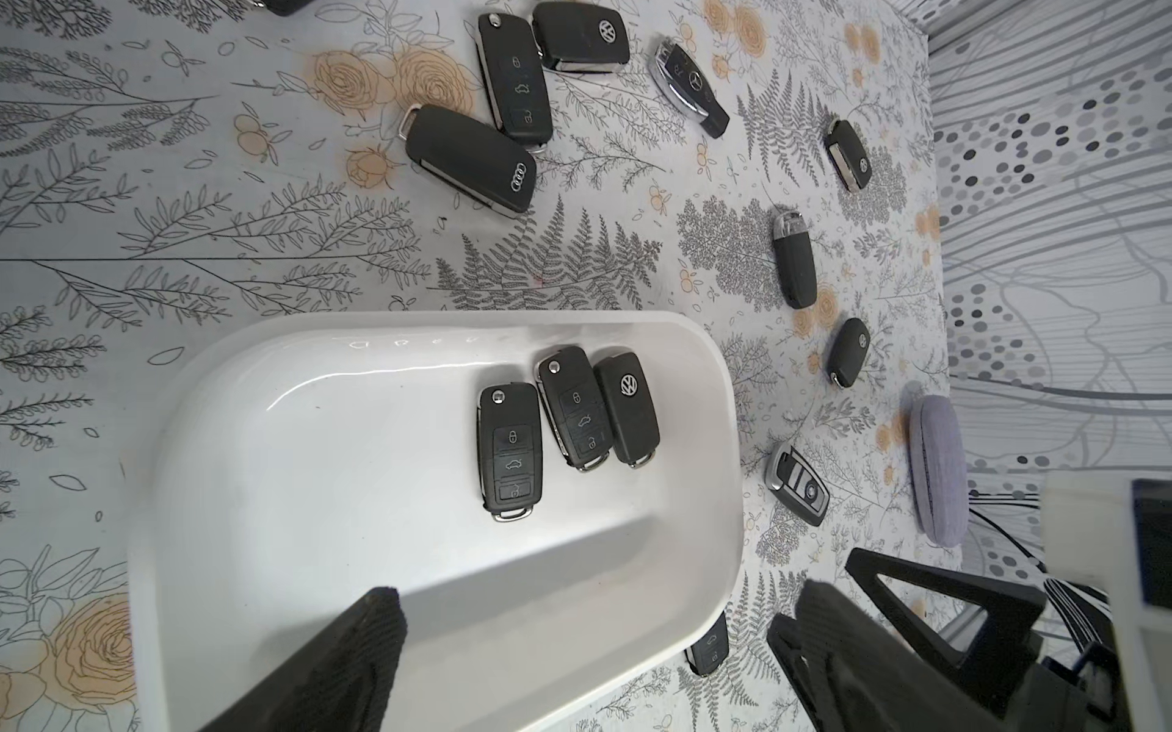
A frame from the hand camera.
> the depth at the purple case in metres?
The purple case sits 0.455 m from the camera.
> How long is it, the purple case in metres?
The longest measurement of the purple case is around 0.164 m.
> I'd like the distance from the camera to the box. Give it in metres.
The depth of the box is 0.198 m.
